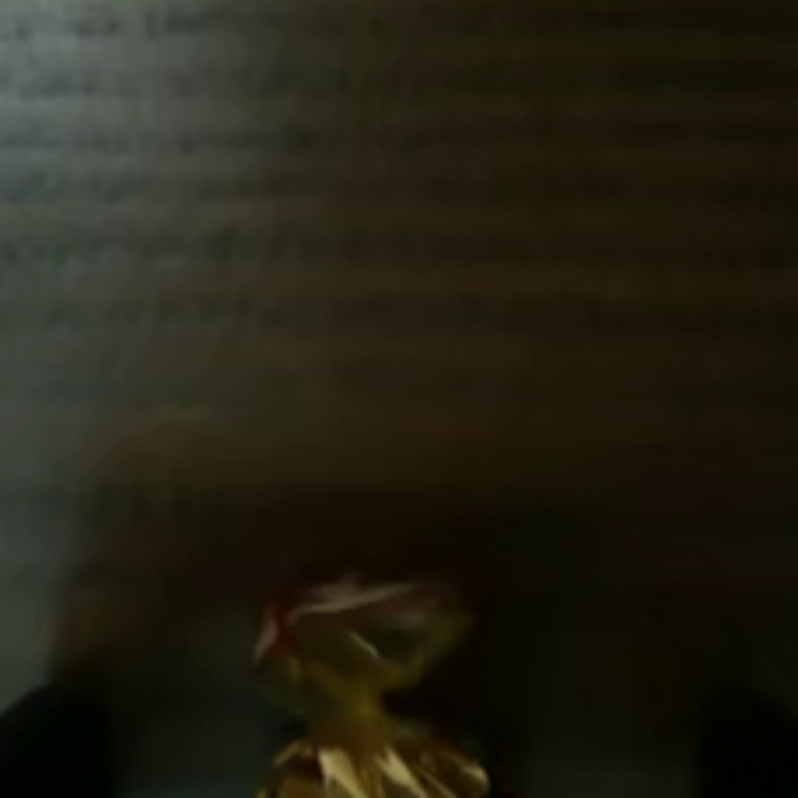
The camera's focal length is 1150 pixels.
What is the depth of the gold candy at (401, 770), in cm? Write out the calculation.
Actual size ≈ 1.7 cm
Opposite edges: (267, 770), (484, 770)
Apparent size = 484 - 267 = 217 px
Depth = focal length * actual size / apparent size = 1150 * 1.7 / 217 = 9.0 cm
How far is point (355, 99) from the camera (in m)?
0.079
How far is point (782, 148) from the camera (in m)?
0.080
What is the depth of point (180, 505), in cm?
8.9
